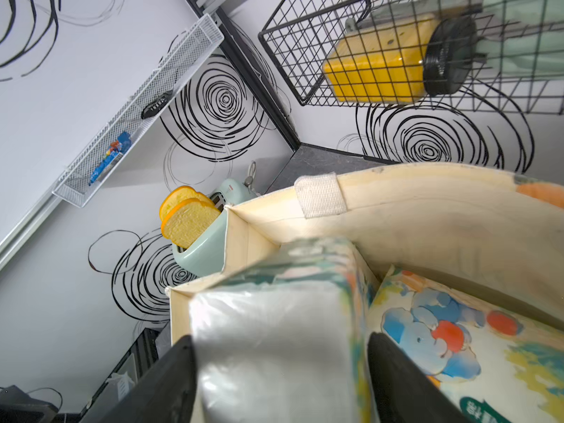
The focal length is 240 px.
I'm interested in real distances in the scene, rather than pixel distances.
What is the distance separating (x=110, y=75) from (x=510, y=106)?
28.35 inches

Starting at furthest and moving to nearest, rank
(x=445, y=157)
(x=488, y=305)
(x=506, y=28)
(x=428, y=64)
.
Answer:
(x=445, y=157), (x=488, y=305), (x=428, y=64), (x=506, y=28)

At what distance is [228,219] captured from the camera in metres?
0.229

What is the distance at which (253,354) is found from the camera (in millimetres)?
76

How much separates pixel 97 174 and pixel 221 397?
1.786 feet

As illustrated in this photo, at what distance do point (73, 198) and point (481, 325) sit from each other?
0.637 m

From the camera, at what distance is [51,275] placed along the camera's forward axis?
0.561 meters

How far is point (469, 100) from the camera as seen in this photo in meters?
0.356

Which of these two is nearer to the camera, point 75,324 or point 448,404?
point 448,404

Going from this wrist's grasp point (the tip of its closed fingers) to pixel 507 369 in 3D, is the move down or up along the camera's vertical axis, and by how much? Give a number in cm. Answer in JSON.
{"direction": "down", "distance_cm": 4.6}

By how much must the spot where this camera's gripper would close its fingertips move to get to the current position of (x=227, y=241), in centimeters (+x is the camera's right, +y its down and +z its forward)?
(-5.1, -2.5, 12.2)

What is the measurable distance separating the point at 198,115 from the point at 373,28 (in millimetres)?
544

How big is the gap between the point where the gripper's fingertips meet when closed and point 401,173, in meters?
0.126

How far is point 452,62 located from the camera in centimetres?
14.9

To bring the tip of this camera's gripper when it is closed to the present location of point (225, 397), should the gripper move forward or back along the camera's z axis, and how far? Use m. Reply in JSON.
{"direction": "back", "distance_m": 0.017}

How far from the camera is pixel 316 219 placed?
21.4cm

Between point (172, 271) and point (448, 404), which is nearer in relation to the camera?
point (448, 404)

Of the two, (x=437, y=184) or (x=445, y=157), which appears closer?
(x=437, y=184)

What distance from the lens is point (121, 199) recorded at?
594 millimetres

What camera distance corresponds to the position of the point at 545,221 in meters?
0.116

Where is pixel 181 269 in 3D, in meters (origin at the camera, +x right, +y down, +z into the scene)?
(-0.317, 0.169, 0.743)

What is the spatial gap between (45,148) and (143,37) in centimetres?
29.8

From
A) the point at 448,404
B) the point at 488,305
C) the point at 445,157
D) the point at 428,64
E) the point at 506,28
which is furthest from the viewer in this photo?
the point at 445,157

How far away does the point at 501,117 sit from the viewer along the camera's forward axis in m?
0.340

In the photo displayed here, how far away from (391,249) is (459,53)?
5.67 inches

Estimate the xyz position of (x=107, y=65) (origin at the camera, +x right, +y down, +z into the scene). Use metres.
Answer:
(-0.370, -0.289, 0.500)

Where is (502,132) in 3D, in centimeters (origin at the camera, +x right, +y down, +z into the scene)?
(33.2, -11.1, 35.5)
